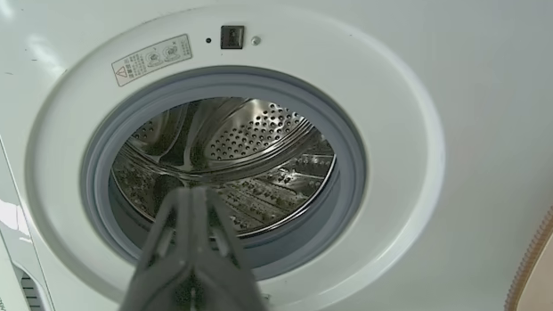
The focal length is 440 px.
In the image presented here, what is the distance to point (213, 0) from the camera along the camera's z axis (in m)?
0.382

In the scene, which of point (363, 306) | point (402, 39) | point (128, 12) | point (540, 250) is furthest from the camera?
point (363, 306)

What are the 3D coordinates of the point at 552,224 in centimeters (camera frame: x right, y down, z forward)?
(28.4, 7.3, 51.7)

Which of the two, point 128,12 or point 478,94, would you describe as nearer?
point 128,12

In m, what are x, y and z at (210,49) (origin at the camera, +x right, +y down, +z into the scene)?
(-0.065, -0.103, 0.429)

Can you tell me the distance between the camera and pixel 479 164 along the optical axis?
0.543 metres

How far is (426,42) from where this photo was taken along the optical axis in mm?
443

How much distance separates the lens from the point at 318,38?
0.439m

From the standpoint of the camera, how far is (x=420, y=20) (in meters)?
0.429

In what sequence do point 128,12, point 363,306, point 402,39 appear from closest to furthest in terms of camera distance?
point 128,12, point 402,39, point 363,306

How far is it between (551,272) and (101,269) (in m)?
0.549

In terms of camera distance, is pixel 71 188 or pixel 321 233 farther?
pixel 321 233

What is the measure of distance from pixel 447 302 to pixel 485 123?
0.317 meters

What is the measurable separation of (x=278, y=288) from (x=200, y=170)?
0.361 metres

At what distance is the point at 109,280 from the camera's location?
0.601m

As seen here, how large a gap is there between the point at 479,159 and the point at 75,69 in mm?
443

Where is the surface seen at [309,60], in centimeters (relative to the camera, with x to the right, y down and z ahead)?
(2.9, -9.4, 45.3)

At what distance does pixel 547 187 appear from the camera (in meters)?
0.583

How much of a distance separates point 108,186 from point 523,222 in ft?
1.700

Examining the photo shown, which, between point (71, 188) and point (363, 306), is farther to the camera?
point (363, 306)

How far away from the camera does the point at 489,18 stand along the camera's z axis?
44.1cm

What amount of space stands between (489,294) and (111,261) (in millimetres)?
551

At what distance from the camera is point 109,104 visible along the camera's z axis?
0.440 m
